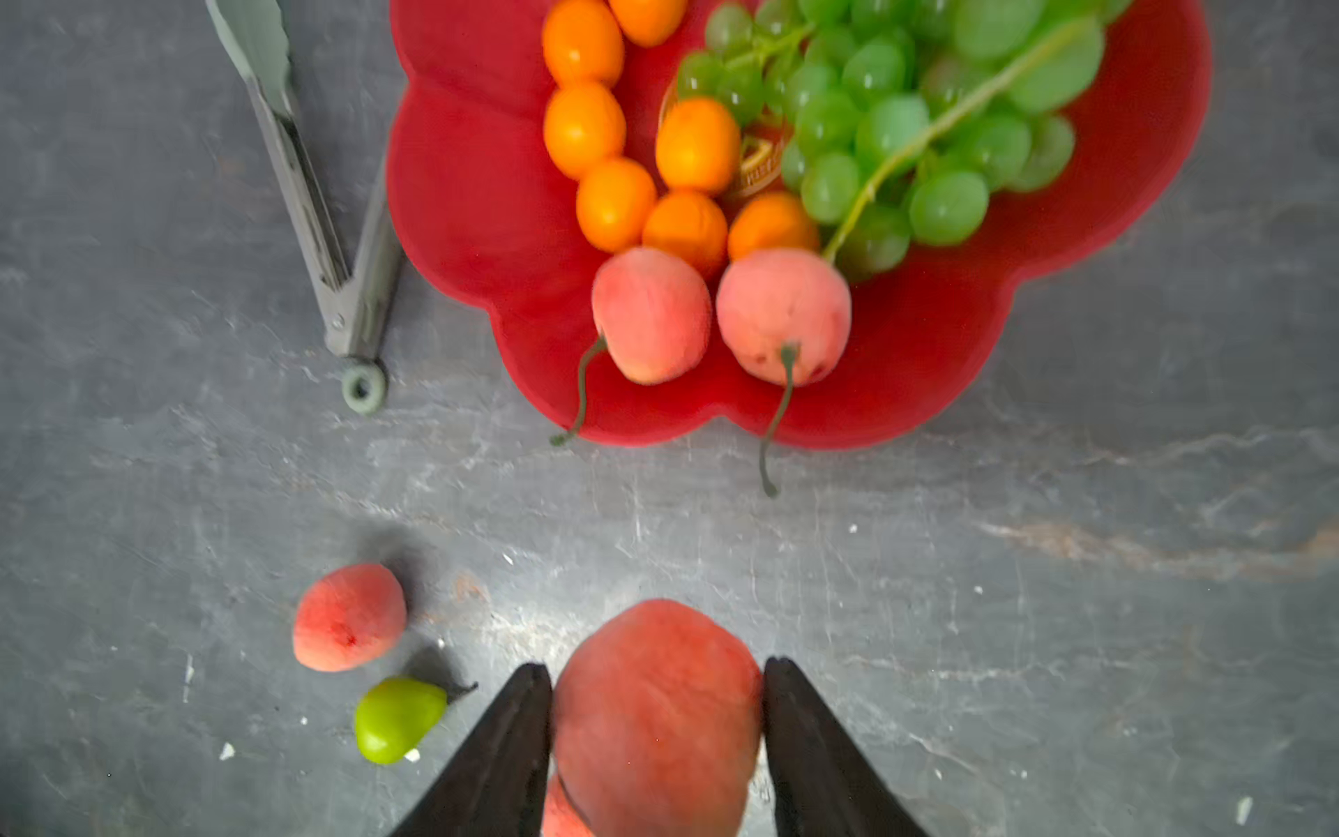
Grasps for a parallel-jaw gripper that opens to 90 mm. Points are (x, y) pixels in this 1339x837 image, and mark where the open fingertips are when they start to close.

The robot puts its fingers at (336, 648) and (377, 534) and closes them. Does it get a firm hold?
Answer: Yes

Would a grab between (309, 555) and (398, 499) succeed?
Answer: No

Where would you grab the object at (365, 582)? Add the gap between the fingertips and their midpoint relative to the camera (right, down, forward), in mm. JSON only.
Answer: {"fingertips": [[364, 537], [374, 672]], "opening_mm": 60, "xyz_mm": [-136, 84, 224]}

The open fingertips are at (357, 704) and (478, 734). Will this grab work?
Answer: Yes

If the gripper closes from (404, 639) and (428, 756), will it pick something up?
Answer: No

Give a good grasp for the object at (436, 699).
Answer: [[402, 780], [435, 630]]

